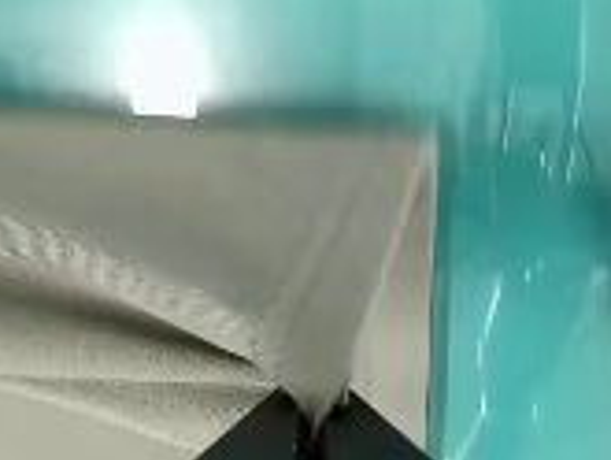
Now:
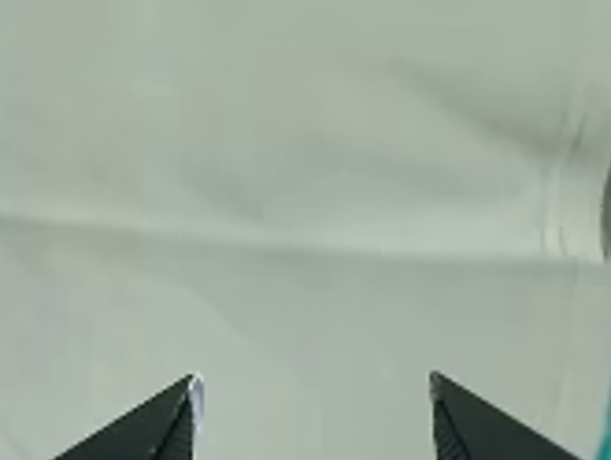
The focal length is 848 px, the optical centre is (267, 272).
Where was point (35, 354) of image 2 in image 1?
out of view
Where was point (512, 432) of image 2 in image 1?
on the gripper
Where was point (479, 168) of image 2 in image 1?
out of view
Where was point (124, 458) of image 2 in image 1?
on the gripper
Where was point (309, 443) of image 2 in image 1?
out of view
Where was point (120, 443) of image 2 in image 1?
on the gripper
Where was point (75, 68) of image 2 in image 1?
out of view
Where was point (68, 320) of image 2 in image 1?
out of view
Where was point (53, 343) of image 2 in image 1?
out of view
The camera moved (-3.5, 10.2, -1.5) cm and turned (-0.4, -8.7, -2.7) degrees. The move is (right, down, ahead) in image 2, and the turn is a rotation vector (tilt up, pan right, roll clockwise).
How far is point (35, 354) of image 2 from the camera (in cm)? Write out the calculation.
Same point in image 1: out of view, so can't triangulate
Estimated depth ≈ 39.5 cm
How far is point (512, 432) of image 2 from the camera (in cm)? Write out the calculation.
Same point in image 1: it moves with the camera, so can't triangulate
Estimated depth ≈ 13.7 cm
